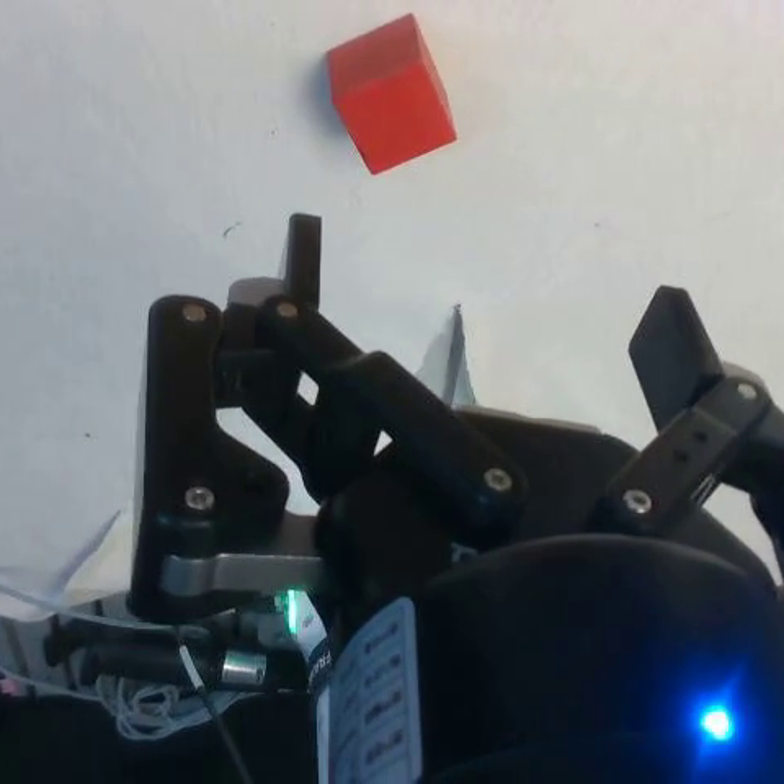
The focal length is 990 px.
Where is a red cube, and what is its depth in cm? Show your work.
Position in the image: (386, 89)
Opposite edges: (363, 35), (414, 155)
Size in pixels = sqrt((414 - 363)**2 + (155 - 35)**2) = 130 px
Real size ~ 6.7 cm
Depth = focal length * real size / size in pixels = 990 * 6.7 / 130 = 51.0 cm
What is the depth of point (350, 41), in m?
0.521
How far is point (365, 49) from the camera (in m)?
0.508
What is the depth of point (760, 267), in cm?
64.9
